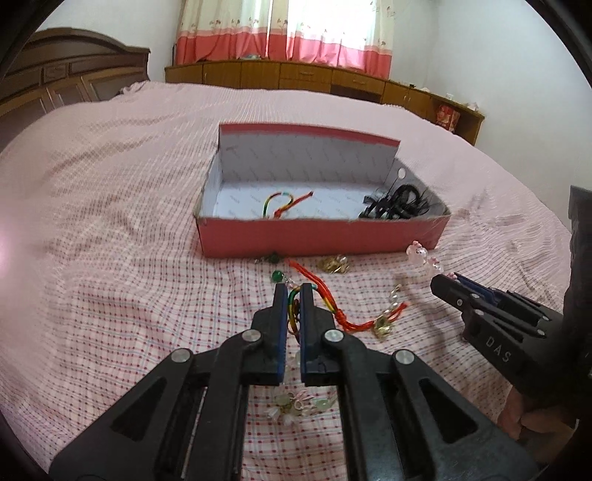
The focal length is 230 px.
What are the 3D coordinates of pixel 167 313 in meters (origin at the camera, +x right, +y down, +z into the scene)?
(-0.092, 0.057, 0.144)

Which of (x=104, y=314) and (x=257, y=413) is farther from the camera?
(x=104, y=314)

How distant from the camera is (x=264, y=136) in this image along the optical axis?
0.288 meters

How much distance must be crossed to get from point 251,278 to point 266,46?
249.0 centimetres

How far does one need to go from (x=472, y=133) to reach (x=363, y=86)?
1.251m

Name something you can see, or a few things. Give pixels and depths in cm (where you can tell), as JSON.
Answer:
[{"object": "rainbow cord bracelet", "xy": [294, 302]}, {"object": "green bead earring", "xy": [272, 257], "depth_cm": 20.4}, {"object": "red cardboard box", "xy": [322, 237], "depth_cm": 19.9}, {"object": "gold charm", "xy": [335, 265], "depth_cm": 20.6}]

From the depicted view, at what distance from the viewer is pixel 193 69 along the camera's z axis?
1583mm

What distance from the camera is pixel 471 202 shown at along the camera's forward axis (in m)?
0.339

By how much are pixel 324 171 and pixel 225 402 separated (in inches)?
13.13

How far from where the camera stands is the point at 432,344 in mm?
143

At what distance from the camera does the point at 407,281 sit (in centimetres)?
20.0

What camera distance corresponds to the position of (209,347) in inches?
5.21

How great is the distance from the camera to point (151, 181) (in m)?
0.280

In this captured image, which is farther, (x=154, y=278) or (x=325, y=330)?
(x=154, y=278)

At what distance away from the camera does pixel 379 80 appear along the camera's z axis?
1.877 metres

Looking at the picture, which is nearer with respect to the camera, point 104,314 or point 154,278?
point 104,314

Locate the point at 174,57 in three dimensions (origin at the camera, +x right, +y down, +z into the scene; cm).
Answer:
(-119.3, -181.2, 153.6)
